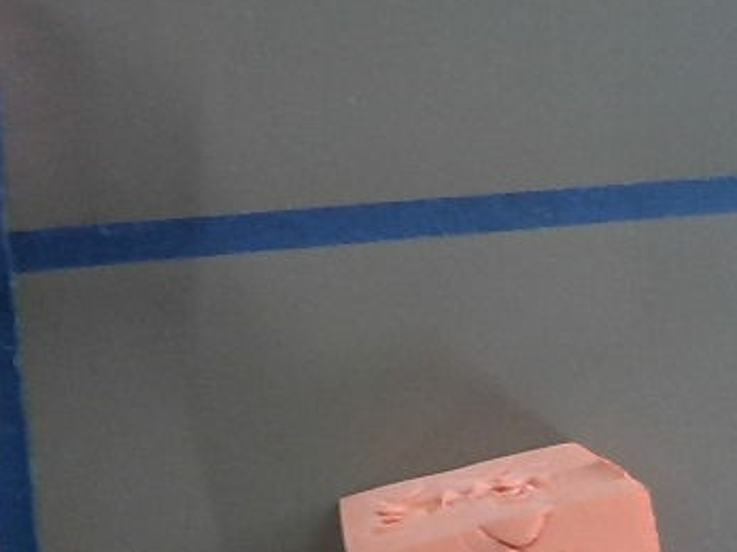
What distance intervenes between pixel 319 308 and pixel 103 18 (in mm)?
85

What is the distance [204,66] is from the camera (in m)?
0.25

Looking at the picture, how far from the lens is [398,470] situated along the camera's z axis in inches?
9.71

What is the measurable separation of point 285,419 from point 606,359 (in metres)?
0.08

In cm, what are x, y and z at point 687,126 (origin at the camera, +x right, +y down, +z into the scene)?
(8.3, -3.9, 25.3)

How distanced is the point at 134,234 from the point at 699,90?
14.7 cm

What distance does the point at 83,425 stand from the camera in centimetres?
24.2

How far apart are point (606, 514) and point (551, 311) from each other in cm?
7.4

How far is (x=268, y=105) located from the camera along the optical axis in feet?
0.81

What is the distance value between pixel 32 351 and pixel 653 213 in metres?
0.16

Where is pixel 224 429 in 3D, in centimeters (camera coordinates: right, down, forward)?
(-3.5, 3.8, 24.4)

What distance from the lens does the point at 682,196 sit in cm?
25.3

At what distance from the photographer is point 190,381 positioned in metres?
0.24

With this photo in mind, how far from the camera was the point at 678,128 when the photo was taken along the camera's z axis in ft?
0.83

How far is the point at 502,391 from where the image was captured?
9.79 inches

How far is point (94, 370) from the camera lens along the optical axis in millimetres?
243

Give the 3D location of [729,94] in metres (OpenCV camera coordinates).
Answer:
(0.095, -0.048, 0.254)

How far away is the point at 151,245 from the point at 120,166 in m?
0.02
